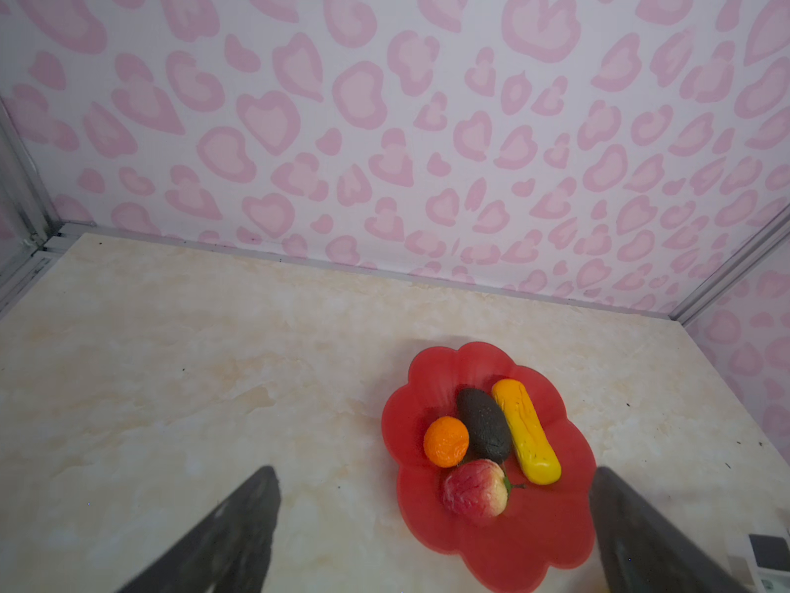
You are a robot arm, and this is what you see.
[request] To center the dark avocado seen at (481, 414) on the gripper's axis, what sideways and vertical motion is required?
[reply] 6.2cm to the right, 20.6cm down
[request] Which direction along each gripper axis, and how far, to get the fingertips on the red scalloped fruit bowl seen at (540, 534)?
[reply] 11.7cm to the right, 27.9cm down, 14.5cm forward
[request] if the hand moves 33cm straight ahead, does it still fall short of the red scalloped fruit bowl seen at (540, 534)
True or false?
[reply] false
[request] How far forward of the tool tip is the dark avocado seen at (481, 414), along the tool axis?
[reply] 23.1cm
